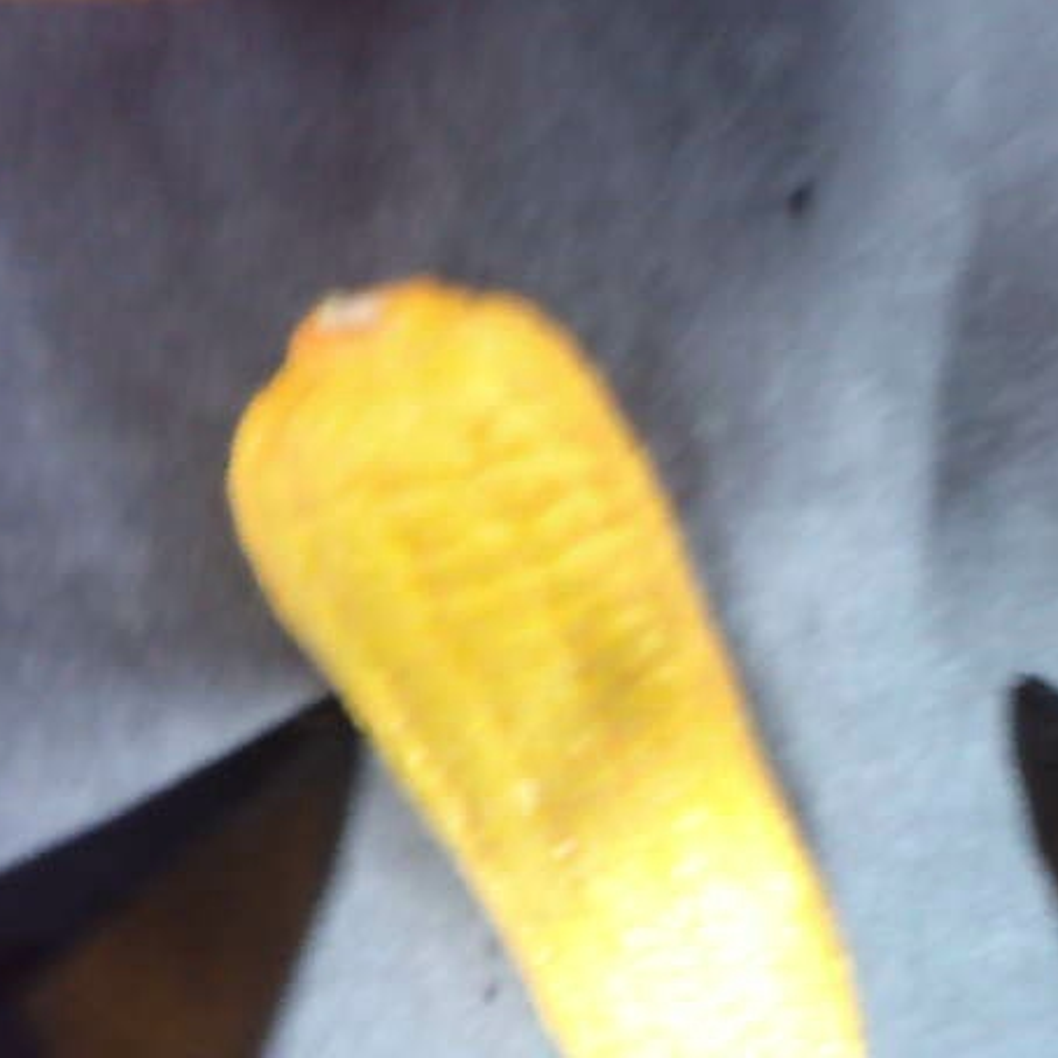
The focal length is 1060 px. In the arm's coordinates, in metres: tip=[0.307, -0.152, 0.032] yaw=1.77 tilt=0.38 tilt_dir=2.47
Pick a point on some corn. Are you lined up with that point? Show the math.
Corn: at (530, 688)
Spot straight below the gripper: (639, 664)
Offset right in the picture: about -0.021 m
Offset up in the picture: about 0.010 m (as if seen from straight overhead; perspective puts the point's pixel below the landing spot)
Picture right, in the arm's axes = (cos(yaw), sin(yaw)) = (cos(1.77), sin(1.77)) = (-0.198, 0.980)
Picture up, in the arm's axes = (-sin(yaw), cos(yaw)) = (-0.980, -0.198)
Move = offset right * picture right + offset up * picture up = -0.021 * (-0.198, 0.980) + 0.010 * (-0.980, -0.198) = (-0.006, -0.023) m
Goal = tip + move = (0.307, -0.152) + (-0.006, -0.023) = (0.301, -0.175) m
Distance to move = sqrt((-0.006)^2 + (-0.023)^2) = 0.024 m
Lined up (within 0.02 m)? 0.024 >= 0.02, so no
